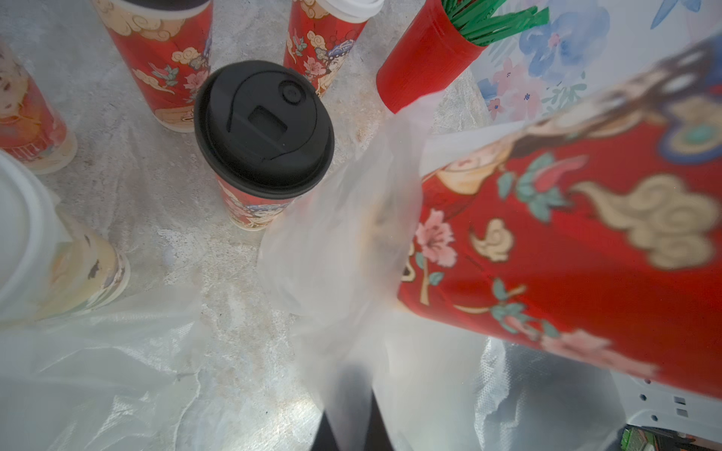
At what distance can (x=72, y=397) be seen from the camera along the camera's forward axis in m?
0.217

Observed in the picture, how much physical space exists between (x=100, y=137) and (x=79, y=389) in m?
0.224

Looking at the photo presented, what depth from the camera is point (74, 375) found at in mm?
219

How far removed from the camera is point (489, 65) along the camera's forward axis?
61.2cm

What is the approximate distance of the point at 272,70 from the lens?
16.1cm

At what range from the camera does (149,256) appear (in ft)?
0.850

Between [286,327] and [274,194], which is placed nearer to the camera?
[274,194]

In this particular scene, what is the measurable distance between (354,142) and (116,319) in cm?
34.0

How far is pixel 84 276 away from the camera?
16.0cm

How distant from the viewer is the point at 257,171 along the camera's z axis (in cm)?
14.9

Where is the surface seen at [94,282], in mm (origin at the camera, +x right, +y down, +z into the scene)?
(-185, 35, 179)

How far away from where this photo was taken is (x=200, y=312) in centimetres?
26.9

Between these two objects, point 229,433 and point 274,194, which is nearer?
point 274,194

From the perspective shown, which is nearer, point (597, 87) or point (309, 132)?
point (309, 132)

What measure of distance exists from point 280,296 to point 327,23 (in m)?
0.277

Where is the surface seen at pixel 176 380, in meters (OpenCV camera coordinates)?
(-0.178, 0.140, 0.250)

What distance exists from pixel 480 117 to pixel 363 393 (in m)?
0.622
